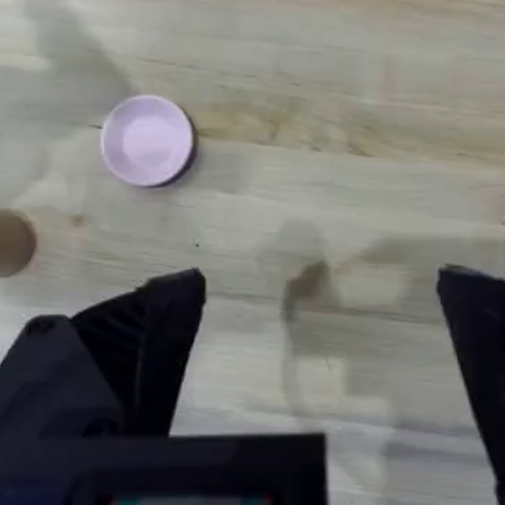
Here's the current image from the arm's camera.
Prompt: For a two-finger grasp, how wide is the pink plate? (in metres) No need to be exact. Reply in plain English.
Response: I'd put it at 0.08 meters.

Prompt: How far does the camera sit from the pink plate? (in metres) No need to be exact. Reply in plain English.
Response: It's about 0.45 meters away.

